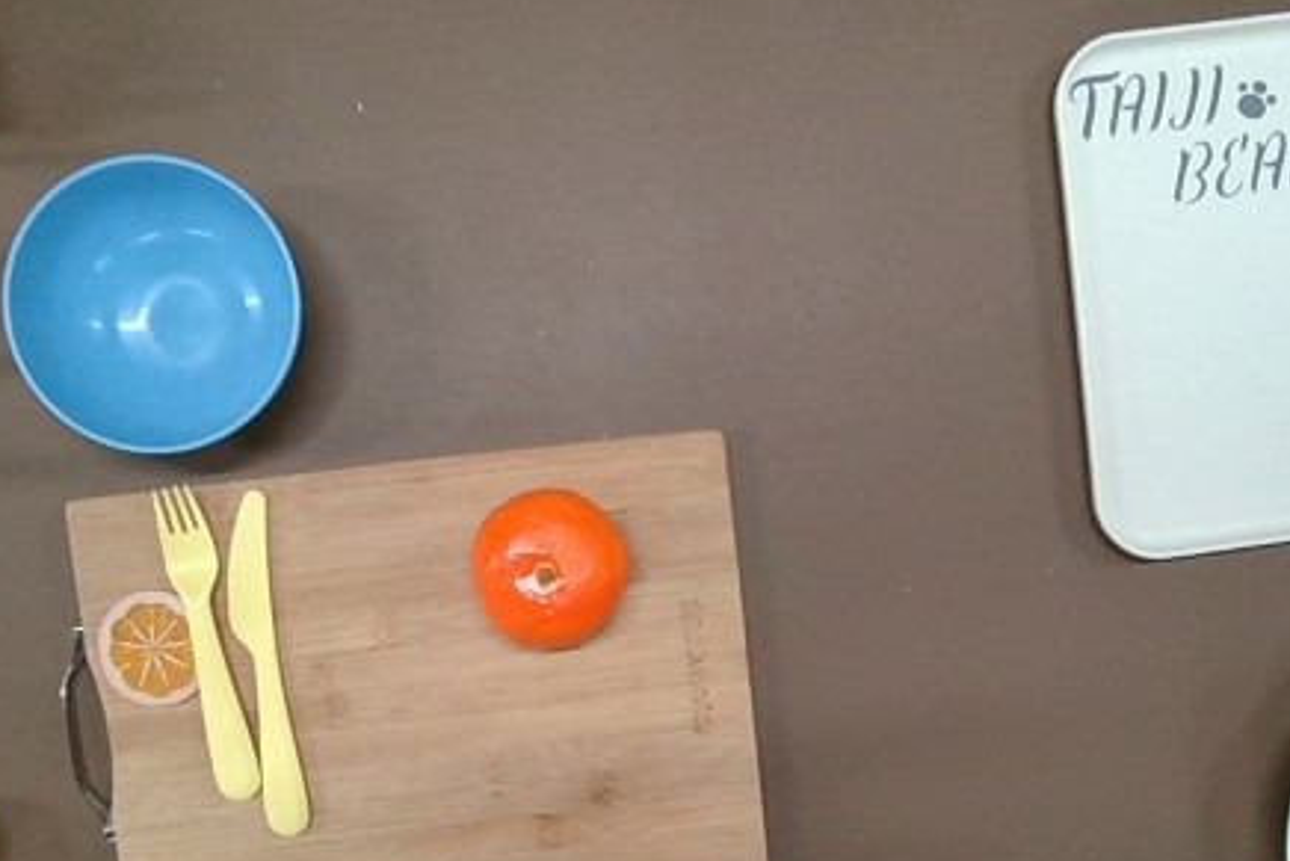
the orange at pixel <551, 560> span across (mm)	72
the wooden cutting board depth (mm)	581
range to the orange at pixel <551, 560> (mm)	516
